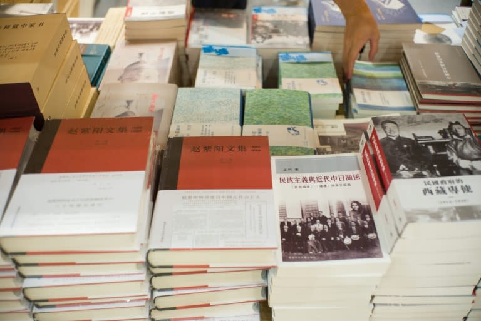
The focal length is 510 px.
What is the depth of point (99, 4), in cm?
166.2
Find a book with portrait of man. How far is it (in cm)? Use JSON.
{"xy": [325, 216], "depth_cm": 73.2}
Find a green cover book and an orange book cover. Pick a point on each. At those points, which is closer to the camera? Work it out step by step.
Green cover book: pixel (206, 112), depth ≈ 97.5 cm
Orange book cover: pixel (217, 163), depth ≈ 75.0 cm
Comparison: 75.0 < 97.5
Answer: orange book cover
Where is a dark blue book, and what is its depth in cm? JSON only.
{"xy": [95, 61], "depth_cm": 117.7}
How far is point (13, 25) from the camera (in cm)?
85.5
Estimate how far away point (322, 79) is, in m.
1.123
